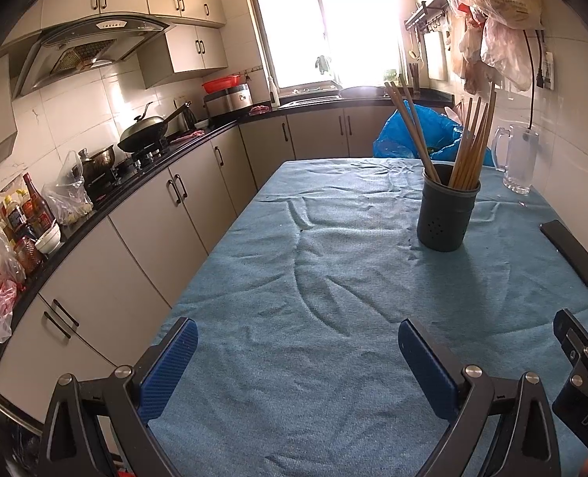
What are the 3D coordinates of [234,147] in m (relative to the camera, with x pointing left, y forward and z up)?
(0.399, 1.517, 0.614)

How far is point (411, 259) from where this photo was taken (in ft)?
0.963

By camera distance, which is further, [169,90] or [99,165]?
[169,90]

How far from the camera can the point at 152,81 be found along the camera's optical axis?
3.963 ft

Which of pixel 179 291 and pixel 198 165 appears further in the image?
pixel 198 165

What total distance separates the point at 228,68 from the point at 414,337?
2.362 metres

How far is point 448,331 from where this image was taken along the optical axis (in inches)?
7.87

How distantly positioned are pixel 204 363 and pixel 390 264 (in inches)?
10.01

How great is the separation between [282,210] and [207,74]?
207.1 cm

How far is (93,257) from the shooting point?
0.623 m

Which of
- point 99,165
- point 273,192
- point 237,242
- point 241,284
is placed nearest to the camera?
point 241,284

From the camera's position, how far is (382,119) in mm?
1291

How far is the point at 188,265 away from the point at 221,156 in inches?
26.94

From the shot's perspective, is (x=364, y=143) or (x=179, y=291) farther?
(x=364, y=143)

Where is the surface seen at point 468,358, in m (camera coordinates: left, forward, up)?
(-0.172, 0.169, -0.115)

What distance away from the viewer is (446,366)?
0.207 ft

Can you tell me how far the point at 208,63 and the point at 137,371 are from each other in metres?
2.108

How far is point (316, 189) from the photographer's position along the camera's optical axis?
50.1cm

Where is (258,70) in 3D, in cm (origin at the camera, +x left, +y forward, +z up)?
(31.6, 170.9, 145.6)

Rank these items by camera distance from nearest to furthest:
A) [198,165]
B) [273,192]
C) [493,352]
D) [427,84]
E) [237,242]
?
[493,352], [237,242], [273,192], [198,165], [427,84]

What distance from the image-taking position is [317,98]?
63.95 inches

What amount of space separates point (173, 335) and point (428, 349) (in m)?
0.104

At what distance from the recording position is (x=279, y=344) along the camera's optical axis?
23.2 centimetres
